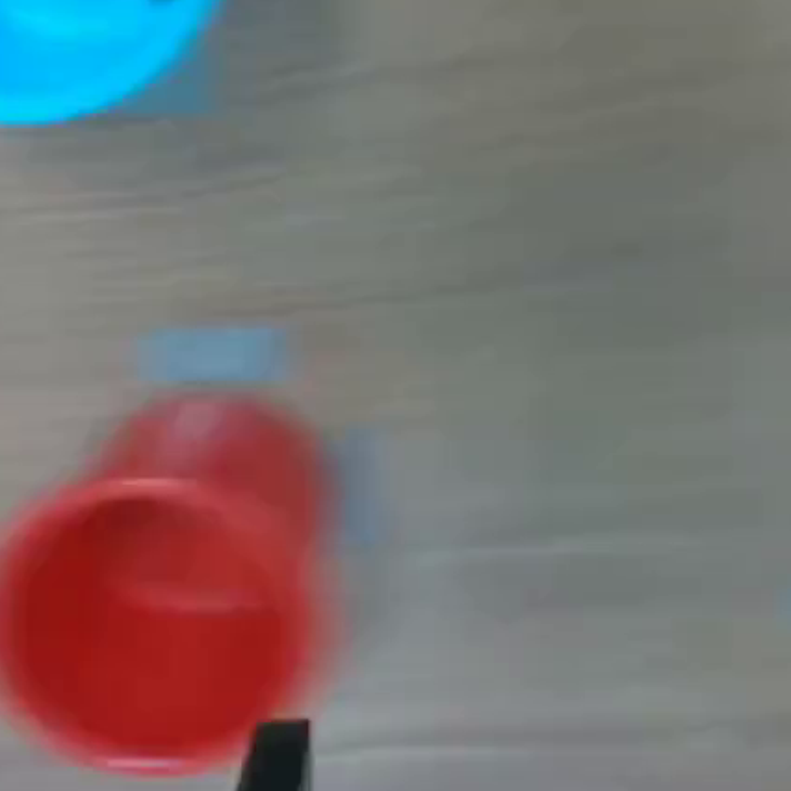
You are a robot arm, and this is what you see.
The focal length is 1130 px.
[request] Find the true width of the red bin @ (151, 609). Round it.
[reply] 11 centimetres.
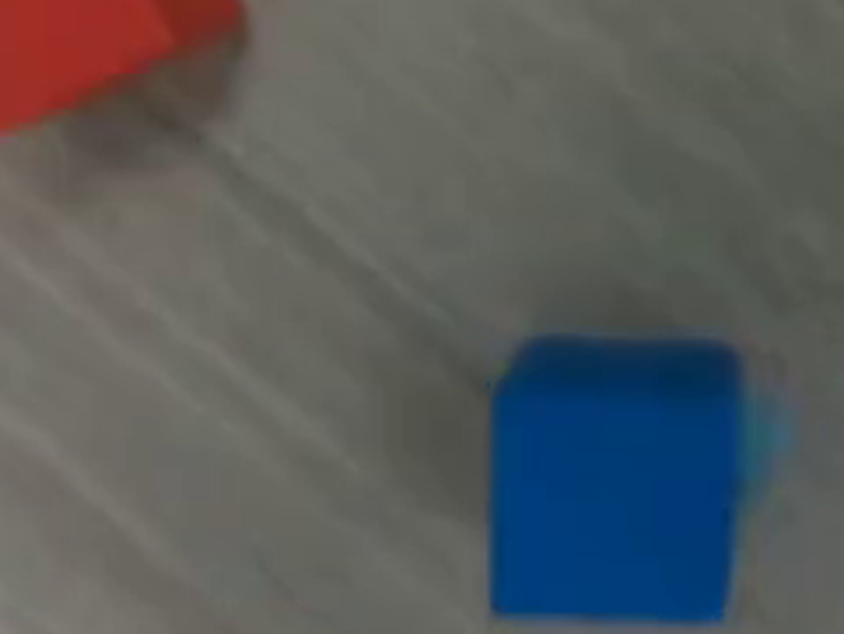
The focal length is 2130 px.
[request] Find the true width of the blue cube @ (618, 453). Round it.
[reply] 3 centimetres.
